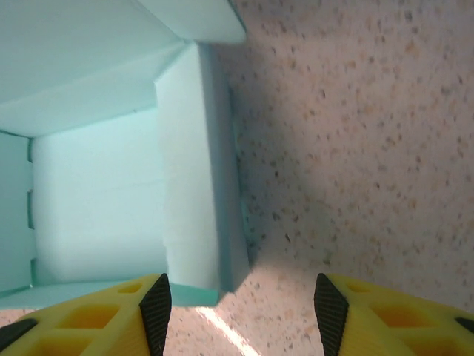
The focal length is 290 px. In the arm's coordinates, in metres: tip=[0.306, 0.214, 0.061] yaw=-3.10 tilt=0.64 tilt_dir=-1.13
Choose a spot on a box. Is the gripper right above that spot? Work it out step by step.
Box: pixel (119, 185)
Spot straight below the gripper: (271, 263)
Gap right in the picture: about -0.090 m
Gap up in the picture: about 0.042 m
Picture right, in the arm's axes = (cos(yaw), sin(yaw)) = (cos(-3.10), sin(-3.10)) = (-0.999, -0.042)
Picture up, in the arm's axes = (-sin(yaw), cos(yaw)) = (0.042, -0.999)
Move = gap right * picture right + gap up * picture up = -0.090 * (-0.999, -0.042) + 0.042 * (0.042, -0.999) = (0.092, -0.038) m
Target = tip + move = (0.306, 0.214) + (0.092, -0.038) = (0.398, 0.176) m
Distance to move = sqrt(0.092^2 + (-0.038)^2) = 0.100 m
Lined up (within 0.02 m)? 0.100 >= 0.02, so no
